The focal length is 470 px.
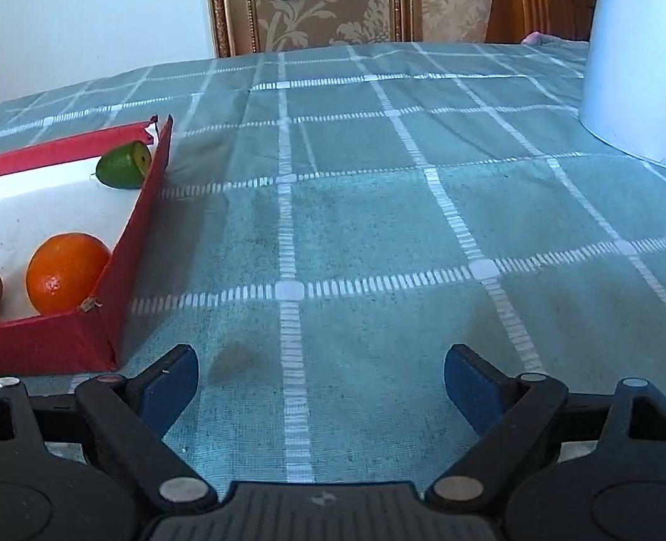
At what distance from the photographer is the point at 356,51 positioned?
550mm

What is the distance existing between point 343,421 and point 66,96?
0.571 m

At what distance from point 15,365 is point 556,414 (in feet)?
0.619

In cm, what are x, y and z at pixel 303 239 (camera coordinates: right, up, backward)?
(-1.5, 1.6, -23.7)

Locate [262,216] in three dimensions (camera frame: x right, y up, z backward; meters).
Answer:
(-0.039, 0.030, -0.255)

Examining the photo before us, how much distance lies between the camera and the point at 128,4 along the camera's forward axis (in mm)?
710

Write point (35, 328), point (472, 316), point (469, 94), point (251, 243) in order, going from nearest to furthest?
1. point (35, 328)
2. point (472, 316)
3. point (251, 243)
4. point (469, 94)

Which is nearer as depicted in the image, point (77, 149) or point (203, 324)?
point (203, 324)

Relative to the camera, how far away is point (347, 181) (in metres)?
0.281

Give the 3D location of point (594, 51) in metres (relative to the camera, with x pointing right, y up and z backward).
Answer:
(0.217, 0.175, -0.311)

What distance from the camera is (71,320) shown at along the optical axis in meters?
0.150

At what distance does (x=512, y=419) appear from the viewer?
2.98 inches

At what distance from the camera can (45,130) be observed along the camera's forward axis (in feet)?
1.370

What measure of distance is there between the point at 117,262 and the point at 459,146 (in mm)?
239

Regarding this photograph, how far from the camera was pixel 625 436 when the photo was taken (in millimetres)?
66

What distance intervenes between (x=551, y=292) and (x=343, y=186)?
13.8 centimetres

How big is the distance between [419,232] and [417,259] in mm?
23

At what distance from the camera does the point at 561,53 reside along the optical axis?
22.44 inches

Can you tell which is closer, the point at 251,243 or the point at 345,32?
the point at 251,243

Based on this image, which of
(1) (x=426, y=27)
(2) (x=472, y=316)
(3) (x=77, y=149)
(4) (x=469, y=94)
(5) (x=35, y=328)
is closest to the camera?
(5) (x=35, y=328)

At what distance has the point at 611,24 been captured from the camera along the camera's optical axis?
0.913 ft

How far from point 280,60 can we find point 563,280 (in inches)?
18.15

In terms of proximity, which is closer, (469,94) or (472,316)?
(472,316)
